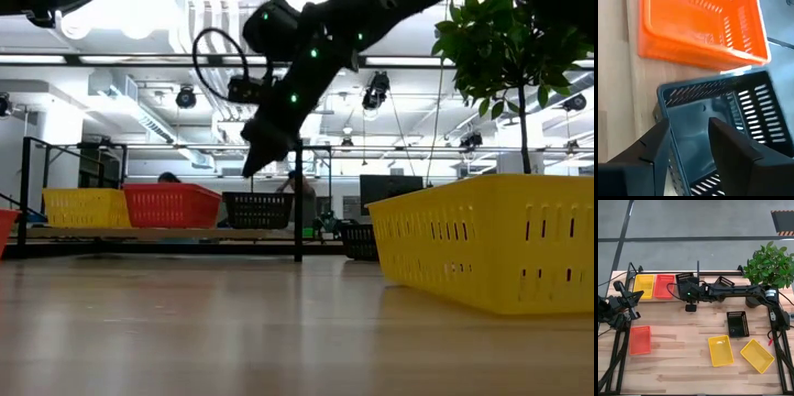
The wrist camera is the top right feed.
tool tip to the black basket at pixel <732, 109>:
154 millimetres
